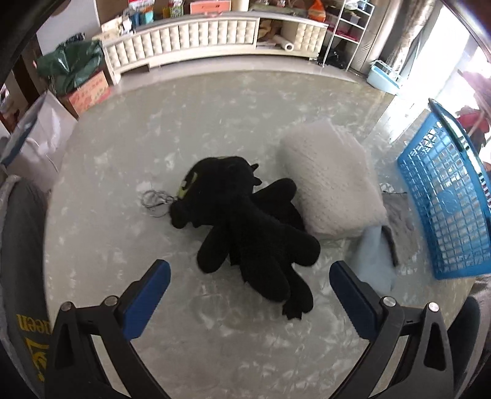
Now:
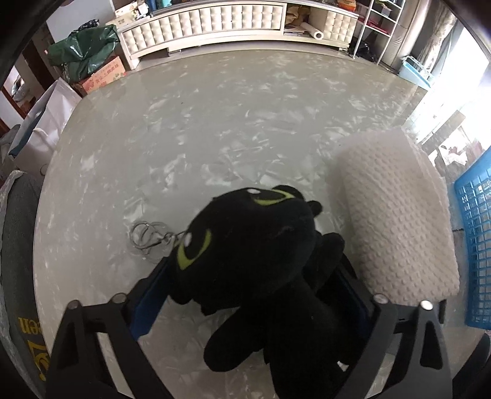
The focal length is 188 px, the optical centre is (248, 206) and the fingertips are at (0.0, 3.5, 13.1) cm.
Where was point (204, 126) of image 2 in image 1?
[190, 129]
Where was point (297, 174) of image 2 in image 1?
[255, 156]
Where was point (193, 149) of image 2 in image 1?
[184, 145]
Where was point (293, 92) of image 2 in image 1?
[262, 100]
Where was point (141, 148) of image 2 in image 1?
[145, 145]
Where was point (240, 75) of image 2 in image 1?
[216, 87]
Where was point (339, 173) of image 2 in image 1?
[283, 153]
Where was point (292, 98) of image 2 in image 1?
[261, 105]
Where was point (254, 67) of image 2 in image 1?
[228, 80]
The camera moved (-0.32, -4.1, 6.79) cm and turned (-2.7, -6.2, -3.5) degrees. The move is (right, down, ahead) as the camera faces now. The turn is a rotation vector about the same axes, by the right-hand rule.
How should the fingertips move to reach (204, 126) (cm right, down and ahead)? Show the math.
In image 1: (190, 129)
Lens distortion: too large to triangulate
Depth by eye ≈ 15.3 cm
Right of the camera ≈ -3.9 cm
Down from the camera ≈ -7.0 cm
From the fingertips = (right, down, depth) − fingertips = (-3.9, -7.0, 15.3) − (0.0, 3.5, 13.1) = (-3.9, -10.5, 2.2) cm
Between the fingers? no
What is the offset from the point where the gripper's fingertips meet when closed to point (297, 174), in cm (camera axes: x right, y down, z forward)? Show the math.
In image 1: (255, 156)
Lens distortion: small
Without the rotation = (255, 156) rotated by (2.7, 6.2, 3.5) degrees = (279, 147)
Disparity in y = 147 − 174 = -27 px
Pixels from centre = 147 − 206 = -59 px
Depth = (focal length × move down − pixels from centre × move ahead) ÷ disparity = (188 × (-4.1) − (-59) × 6.79) ÷ (-27) = (-770.8 − (-400.61)) ÷ (-27) = -370.19 ÷ (-27) = 13.7 cm
Right of the camera = (x − centre x) × depth ÷ focal length = (297 − 248) × 13.7 ÷ 188 = 3.6 cm
Down from the camera = (y − centre y) × depth ÷ focal length = (174 − 206) × 13.7 ÷ 188 = -2.3 cm
From the fingertips = (right, down, depth) − fingertips = (3.6, -2.3, 13.7) − (0.0, 3.5, 13.1) = (3.6, -5.8, 0.6) cm
Between the fingers? no
